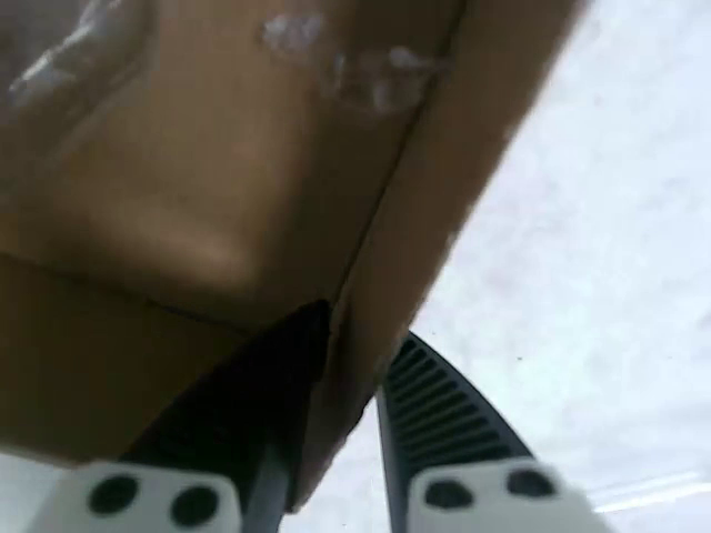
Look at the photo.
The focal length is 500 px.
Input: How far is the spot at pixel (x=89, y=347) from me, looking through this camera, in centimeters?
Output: Maybe 12.5 cm.
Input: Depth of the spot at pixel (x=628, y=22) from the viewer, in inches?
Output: About 4.4 in.
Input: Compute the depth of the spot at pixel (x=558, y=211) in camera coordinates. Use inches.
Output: Looks like 5.3 in.
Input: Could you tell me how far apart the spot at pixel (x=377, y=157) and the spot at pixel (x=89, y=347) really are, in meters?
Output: The distance is about 0.086 m.
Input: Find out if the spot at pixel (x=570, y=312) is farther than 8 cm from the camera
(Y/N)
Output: Y
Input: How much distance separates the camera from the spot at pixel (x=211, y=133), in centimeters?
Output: I'd estimate 12.3 cm.
